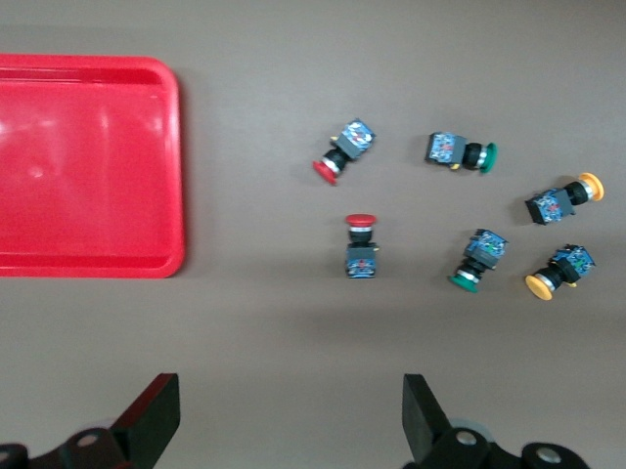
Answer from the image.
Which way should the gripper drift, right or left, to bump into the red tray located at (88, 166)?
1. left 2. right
1
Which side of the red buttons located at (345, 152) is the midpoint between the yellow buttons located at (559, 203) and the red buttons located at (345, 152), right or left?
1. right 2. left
1
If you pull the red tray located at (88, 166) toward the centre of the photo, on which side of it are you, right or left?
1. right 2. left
1
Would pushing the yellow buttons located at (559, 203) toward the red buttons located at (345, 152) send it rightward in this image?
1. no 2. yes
1
